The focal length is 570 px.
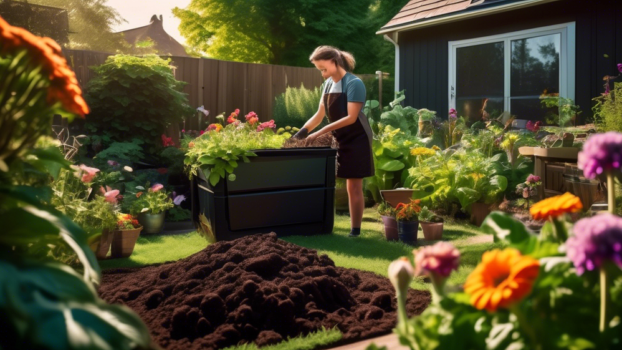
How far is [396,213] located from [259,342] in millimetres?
2866

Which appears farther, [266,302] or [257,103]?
[257,103]

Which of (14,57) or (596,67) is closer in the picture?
(14,57)

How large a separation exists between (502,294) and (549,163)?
199 inches

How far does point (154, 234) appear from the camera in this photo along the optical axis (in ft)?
18.5

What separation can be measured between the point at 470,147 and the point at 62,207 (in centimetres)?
480

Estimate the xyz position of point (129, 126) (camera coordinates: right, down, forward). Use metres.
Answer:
(-2.29, -0.61, 7.23)

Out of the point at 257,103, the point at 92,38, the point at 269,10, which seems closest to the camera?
the point at 257,103

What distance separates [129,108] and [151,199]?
2.08 metres

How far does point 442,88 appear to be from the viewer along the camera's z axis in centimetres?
919

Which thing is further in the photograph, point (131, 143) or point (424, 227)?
point (131, 143)

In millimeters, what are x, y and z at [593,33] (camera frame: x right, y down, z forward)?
(3534, -1769, 7175)

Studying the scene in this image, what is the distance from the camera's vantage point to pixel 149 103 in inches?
289

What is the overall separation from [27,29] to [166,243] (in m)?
11.9

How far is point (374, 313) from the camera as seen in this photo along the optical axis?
2.92 meters

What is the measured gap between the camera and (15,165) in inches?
45.2

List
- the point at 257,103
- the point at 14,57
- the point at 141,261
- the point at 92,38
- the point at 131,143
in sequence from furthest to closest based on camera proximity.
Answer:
the point at 92,38 → the point at 257,103 → the point at 131,143 → the point at 141,261 → the point at 14,57

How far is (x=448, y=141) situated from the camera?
8111 millimetres

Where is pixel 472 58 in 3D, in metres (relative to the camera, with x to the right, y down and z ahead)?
(2.47, -1.77, 8.74)

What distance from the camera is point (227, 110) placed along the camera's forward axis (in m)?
11.4

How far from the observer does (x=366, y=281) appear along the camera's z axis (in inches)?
139

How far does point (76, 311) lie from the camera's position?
808 mm

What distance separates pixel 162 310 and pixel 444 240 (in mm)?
2996
